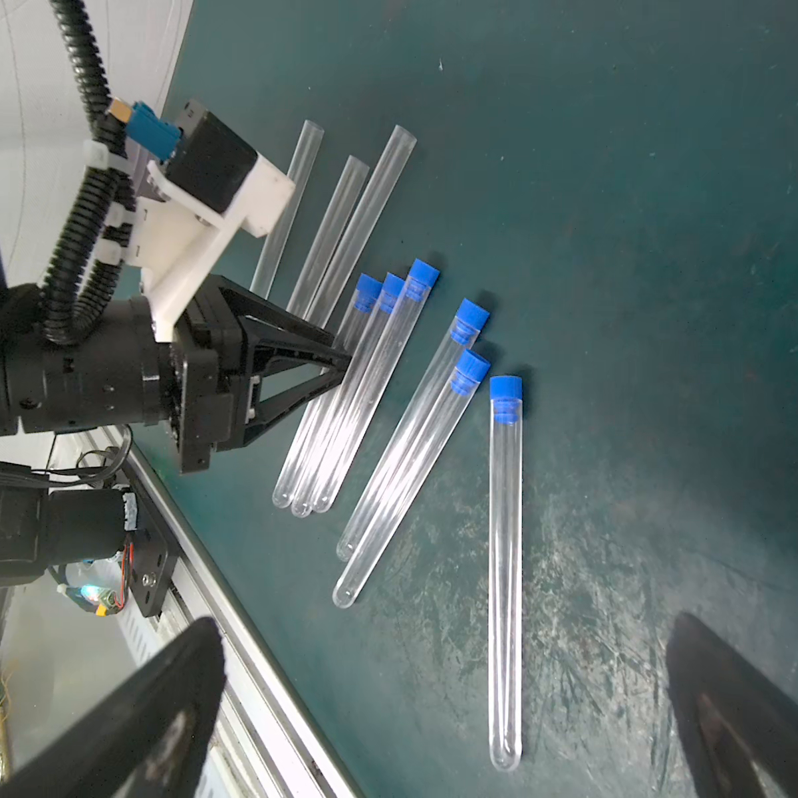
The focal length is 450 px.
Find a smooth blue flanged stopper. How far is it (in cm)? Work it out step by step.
Pixel: (505, 386)
Edge pixels: (506, 376), (506, 424)
Apparent size = 424 - 376 = 48 px
Physical size ≈ 2.2 cm
Depth = focal length * physical size / apparent size = 450 * 2.2 / 48 = 20.6 cm
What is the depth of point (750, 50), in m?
0.182
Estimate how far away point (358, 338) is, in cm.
28.8
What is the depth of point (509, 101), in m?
0.249
